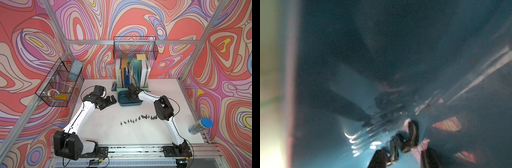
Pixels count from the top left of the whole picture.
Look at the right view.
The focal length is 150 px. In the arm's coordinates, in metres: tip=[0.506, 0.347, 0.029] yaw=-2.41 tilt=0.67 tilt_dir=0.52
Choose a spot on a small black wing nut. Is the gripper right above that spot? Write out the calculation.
Small black wing nut: at (401, 139)
Going straight down, the gripper lands at: (415, 149)
Error right in the picture ≈ -0.012 m
Error up in the picture ≈ 0.001 m
Picture right, in the arm's axes = (cos(yaw), sin(yaw)) = (cos(-2.41), sin(-2.41)) = (-0.744, -0.668)
Picture up, in the arm's axes = (-sin(yaw), cos(yaw)) = (0.668, -0.744)
Move = error right · picture right + error up · picture up = -0.012 · (-0.744, -0.668) + 0.001 · (0.668, -0.744) = (0.010, 0.007) m
Goal = tip + move = (0.506, 0.347) + (0.010, 0.007) = (0.516, 0.354) m
Distance to move = √(0.010² + 0.007²) = 0.012 m
Lined up (within 0.02 m)? 0.012 < 0.02, so yes
